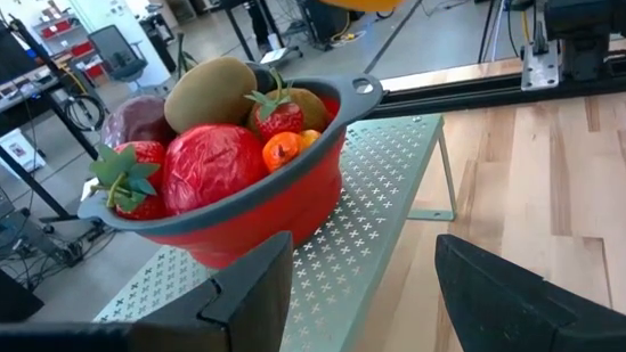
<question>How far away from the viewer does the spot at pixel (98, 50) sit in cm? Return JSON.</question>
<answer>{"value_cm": 461.8}</answer>
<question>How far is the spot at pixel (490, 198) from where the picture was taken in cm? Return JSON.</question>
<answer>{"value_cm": 42.4}</answer>
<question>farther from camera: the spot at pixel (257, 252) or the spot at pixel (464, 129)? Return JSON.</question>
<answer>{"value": "spot at pixel (464, 129)"}</answer>
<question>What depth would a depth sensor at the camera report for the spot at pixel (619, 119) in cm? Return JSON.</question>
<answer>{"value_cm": 44.5}</answer>
